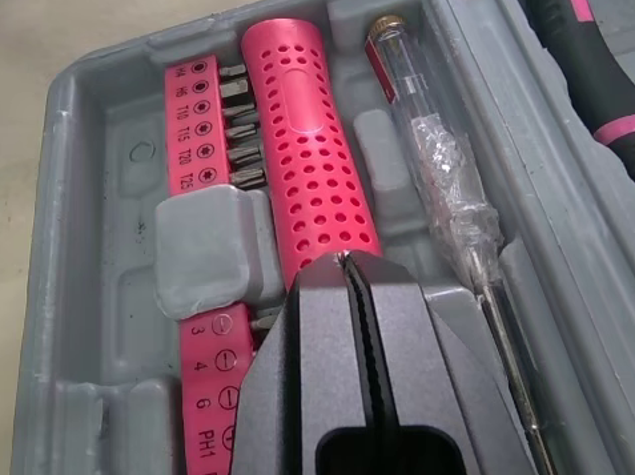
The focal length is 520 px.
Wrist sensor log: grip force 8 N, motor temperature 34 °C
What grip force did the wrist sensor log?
The logged grip force was 8 N.

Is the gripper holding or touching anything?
The gripper's jaws are right over the end of the pink perforated handle, but it isn't clear whether they are touching it.

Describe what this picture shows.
Dark grey gripper jaws reach over a grey moulded plastic tray that holds a pink perforated handle, pink strips of screwdriver bits and a slim tool with a clear handle.

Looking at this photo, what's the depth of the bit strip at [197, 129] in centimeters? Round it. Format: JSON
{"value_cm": 13}

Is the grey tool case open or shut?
The grey tool case is open.

